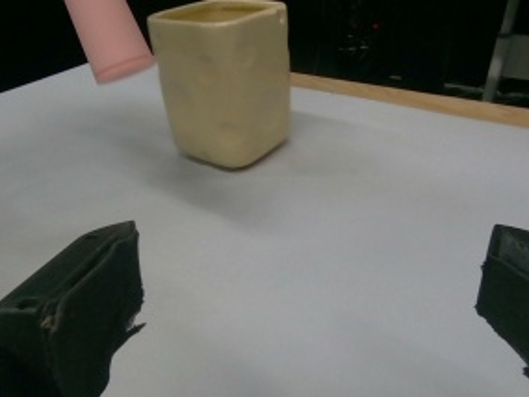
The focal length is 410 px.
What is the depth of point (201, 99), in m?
0.289
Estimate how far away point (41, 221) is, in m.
0.290
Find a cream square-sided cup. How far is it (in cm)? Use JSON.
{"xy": [218, 38], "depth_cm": 25.9}
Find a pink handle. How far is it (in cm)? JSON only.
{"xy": [117, 51], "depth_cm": 18.2}
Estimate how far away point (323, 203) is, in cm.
28.3
